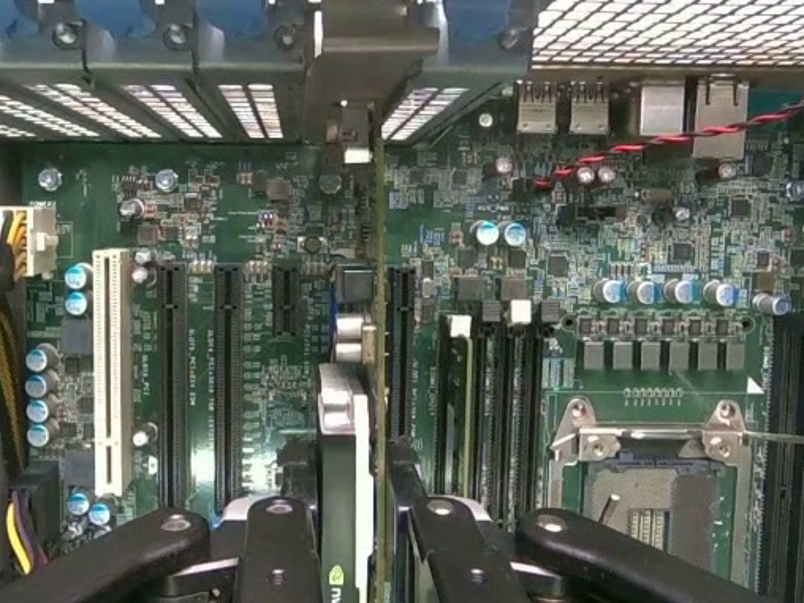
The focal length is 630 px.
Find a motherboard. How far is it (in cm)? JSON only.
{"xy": [581, 331], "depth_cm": 22.8}
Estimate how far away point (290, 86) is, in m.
0.132
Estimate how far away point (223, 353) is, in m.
0.225
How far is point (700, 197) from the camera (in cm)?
22.6
